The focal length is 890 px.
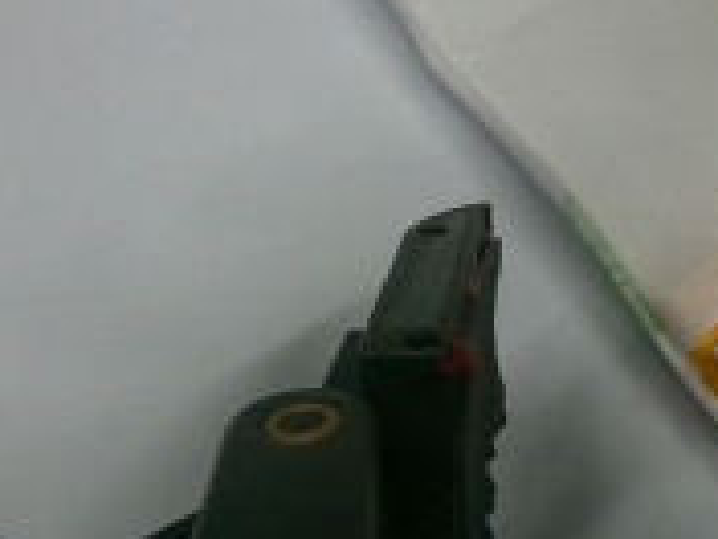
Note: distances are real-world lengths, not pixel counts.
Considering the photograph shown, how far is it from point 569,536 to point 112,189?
88mm

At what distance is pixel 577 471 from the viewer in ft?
0.41

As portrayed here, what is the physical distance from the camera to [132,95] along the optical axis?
155mm

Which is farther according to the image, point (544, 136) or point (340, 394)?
point (544, 136)

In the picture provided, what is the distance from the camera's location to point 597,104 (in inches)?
5.83

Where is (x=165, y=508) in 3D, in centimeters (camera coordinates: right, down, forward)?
(-2.5, 3.2, 12.7)

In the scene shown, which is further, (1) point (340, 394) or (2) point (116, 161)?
(2) point (116, 161)

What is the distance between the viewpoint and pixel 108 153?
15.1 centimetres

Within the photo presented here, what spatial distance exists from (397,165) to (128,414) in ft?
0.18

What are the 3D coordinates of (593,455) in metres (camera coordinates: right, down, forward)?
(0.034, 0.027, 0.125)

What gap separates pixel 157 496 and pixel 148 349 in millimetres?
21

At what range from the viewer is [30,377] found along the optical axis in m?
0.14

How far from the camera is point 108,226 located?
145 mm

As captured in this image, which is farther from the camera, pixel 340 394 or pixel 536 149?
pixel 536 149

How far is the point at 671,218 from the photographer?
138 mm

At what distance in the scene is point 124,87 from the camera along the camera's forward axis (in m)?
0.16

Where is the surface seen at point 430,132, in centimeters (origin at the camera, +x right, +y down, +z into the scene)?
(1.2, -2.3, 14.9)

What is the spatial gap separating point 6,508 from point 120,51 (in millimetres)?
75

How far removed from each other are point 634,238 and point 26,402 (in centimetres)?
9.2

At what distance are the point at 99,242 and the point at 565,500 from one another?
80mm

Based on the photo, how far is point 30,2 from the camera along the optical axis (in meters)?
0.16
